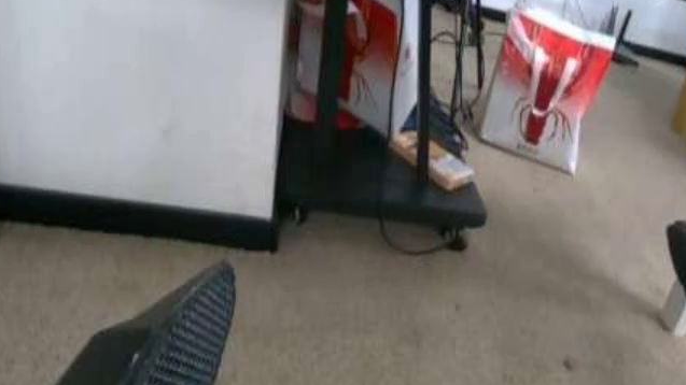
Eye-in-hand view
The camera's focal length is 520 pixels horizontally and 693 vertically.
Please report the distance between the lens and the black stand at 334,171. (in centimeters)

100.5 cm

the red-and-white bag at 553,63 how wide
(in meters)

0.262 m

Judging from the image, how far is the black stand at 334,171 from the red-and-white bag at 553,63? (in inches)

27.2 in

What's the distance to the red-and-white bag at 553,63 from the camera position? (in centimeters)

137.9 cm

